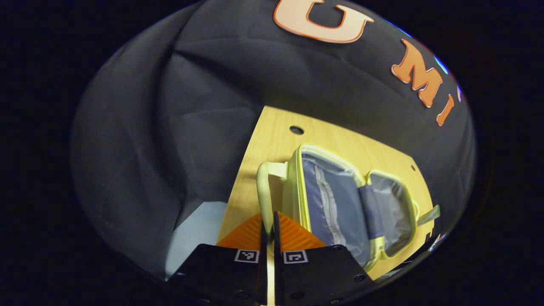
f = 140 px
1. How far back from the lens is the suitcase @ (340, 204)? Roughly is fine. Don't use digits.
twenty-five centimetres
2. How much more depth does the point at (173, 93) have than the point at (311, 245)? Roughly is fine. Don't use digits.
thirty-two centimetres
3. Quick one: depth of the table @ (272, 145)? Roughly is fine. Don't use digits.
forty centimetres
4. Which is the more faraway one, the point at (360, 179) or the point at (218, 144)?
the point at (218, 144)
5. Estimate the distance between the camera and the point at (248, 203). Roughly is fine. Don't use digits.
twenty-four centimetres
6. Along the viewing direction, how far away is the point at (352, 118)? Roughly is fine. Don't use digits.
fifty-four centimetres
